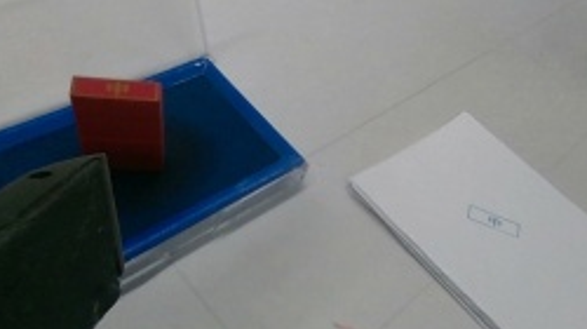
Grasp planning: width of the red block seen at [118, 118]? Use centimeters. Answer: 3.3 cm
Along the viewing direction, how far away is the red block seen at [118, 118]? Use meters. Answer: 0.200 m
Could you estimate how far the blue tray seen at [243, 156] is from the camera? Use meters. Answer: 0.243 m
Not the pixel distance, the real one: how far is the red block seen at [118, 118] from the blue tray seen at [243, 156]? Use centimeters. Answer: 6.0 cm
